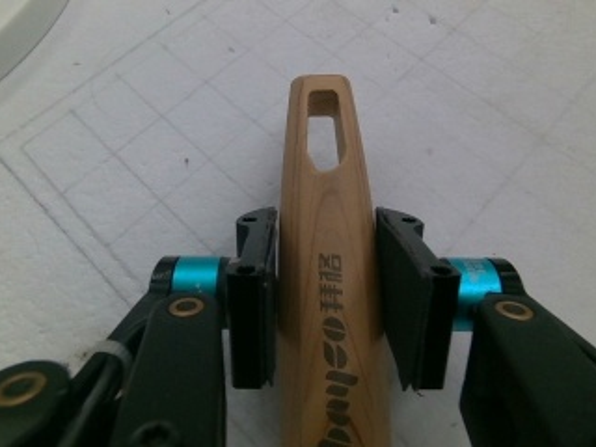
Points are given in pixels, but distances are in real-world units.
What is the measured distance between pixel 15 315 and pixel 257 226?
78mm

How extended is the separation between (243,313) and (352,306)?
0.81 inches

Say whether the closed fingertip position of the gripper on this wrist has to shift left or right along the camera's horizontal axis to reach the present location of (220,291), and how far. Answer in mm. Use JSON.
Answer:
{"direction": "left", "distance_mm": 21}

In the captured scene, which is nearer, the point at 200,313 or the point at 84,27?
the point at 200,313

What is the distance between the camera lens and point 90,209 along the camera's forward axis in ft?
0.399

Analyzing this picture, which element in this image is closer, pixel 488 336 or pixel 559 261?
pixel 488 336

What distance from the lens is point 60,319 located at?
0.109 m

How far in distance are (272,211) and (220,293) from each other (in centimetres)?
2.6

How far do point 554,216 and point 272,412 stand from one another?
0.323 feet

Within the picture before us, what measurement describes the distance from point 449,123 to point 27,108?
143 millimetres

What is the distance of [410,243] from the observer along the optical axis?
3.08 inches

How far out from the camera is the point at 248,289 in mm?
70

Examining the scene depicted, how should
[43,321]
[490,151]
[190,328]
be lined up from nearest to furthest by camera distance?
[190,328]
[43,321]
[490,151]

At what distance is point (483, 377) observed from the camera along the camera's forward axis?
2.62 inches

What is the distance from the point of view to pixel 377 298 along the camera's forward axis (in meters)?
0.083

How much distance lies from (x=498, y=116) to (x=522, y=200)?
0.031 metres

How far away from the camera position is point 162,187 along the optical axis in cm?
12.5

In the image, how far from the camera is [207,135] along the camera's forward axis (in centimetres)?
13.2

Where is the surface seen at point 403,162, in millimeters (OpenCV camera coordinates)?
(33, -19, 128)

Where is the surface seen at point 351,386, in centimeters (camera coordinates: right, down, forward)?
(0.9, 2.8, 7.1)

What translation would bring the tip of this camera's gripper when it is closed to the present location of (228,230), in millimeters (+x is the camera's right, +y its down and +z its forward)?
(-27, -5, 6)

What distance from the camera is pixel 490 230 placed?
12.0 cm

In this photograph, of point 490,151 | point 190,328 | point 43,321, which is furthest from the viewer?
point 490,151

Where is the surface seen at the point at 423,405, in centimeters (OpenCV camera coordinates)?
(3.1, 4.5, 10.1)

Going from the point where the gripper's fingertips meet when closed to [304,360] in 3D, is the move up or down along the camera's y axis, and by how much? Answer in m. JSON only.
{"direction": "down", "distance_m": 0.017}

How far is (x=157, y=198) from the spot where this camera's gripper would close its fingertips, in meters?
0.053

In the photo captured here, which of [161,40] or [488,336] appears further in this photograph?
[161,40]
